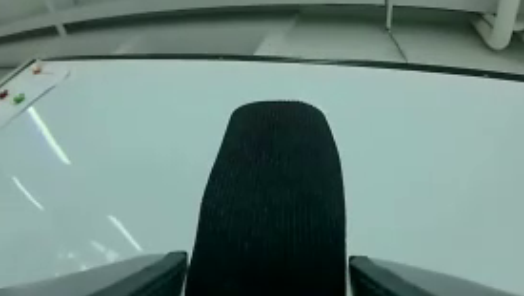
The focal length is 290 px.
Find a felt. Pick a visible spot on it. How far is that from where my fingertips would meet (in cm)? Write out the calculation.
Where the fingertips would meet: pixel (251, 248), depth ≈ 10.7 cm
Felt: pixel (271, 201), depth ≈ 10.6 cm
Ahead = object depth − fingertip depth = 10.6 − 10.7 = -0.1 cm
Right of the fingertips ≈ 0.8 cm
Down from the fingertips ≈ -2.0 cm
Straight-line distance = √(ahead² + right² + down²) = √((-0.1)² + 0.8² + (-2.0)²) = 2.2 cm
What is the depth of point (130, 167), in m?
0.340
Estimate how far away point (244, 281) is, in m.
0.090
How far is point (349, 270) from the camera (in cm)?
9.4
